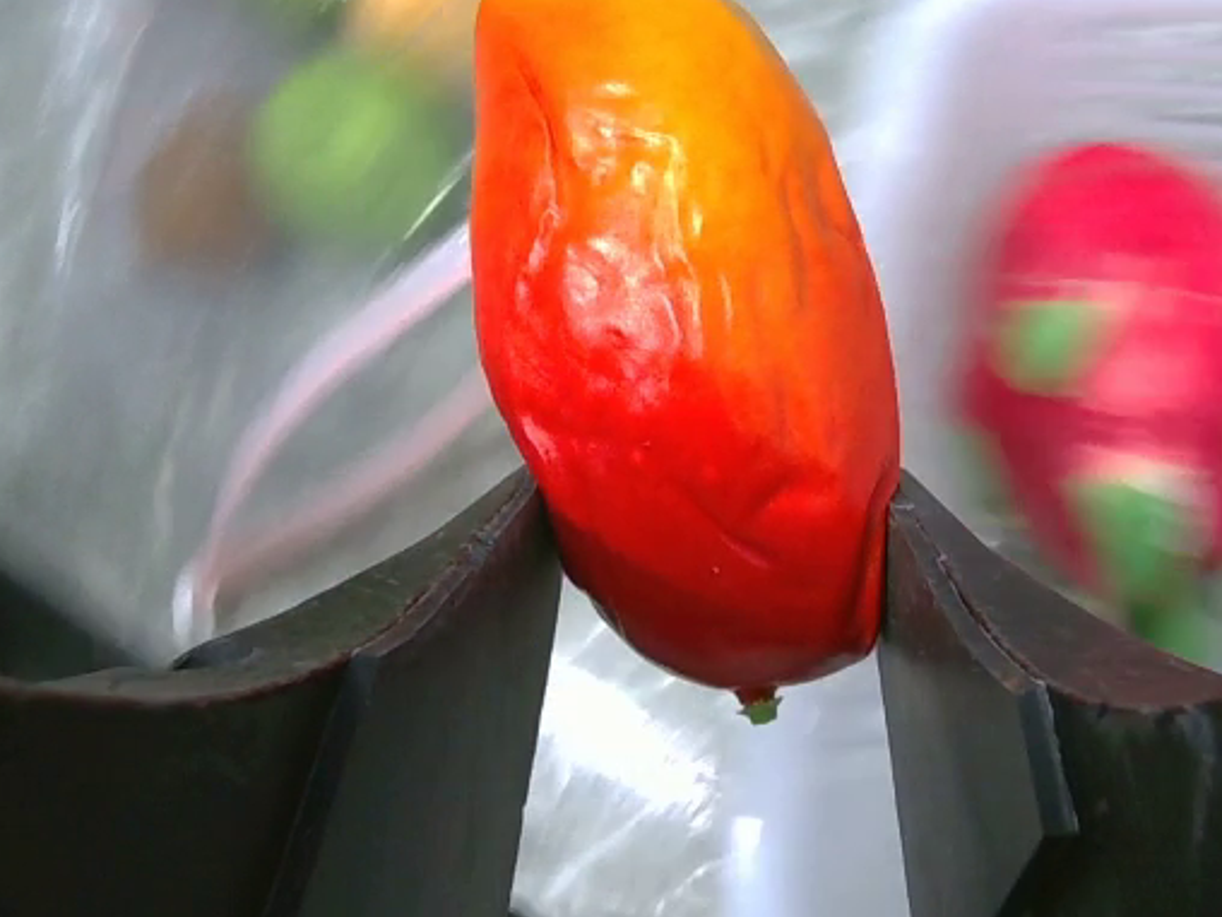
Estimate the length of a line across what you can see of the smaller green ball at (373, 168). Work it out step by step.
Physical span ≈ 6.9 cm
Opposite edges: (265, 104), (439, 208)
Span in pixels = √((439 − 265)² + (208 − 104)²) = 203 px
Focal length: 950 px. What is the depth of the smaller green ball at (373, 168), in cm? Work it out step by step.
Depth = focal length × physical span ÷ span in pixels = 950 × 6.9 ÷ 203 = 32.3 cm
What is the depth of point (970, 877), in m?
0.083
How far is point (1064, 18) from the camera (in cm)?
24.3
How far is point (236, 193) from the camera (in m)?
0.393
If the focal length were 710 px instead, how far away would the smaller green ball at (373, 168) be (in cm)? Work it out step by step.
Depth = focal length × physical span ÷ span in pixels = 710 × 6.9 ÷ 203 = 24.1 cm
